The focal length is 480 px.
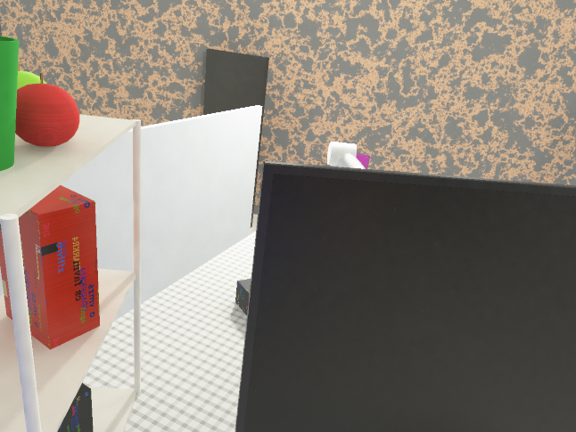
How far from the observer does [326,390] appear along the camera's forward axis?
52.1 centimetres

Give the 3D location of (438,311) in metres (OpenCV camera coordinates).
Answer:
(0.155, 0.099, 0.499)

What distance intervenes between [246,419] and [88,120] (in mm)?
408

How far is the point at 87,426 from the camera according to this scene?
58.5cm

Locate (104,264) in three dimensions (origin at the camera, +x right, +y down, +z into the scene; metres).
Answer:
(-0.485, 0.128, 1.246)

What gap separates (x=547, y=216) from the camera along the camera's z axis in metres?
0.47

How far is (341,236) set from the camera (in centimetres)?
45.1

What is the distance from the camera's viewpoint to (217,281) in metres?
1.18

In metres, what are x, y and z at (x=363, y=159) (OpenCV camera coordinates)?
(0.437, -0.325, 2.824)

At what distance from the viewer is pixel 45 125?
0.44m

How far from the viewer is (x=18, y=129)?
0.44 m

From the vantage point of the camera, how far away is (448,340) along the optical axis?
515 millimetres

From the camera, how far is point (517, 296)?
50.4 centimetres
